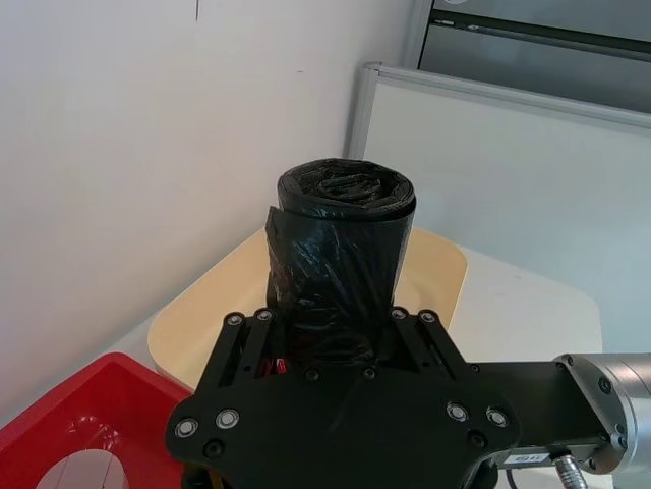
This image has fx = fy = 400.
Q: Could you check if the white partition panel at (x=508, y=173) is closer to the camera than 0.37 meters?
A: No.
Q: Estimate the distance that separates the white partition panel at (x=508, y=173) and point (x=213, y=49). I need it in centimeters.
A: 57.1 centimeters.
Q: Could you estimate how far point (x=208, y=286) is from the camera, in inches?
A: 17.0 inches.
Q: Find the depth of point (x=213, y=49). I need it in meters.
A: 0.426 meters.
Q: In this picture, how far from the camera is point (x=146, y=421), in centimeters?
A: 34.3 centimeters.
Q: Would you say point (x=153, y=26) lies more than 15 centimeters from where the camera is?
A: Yes.
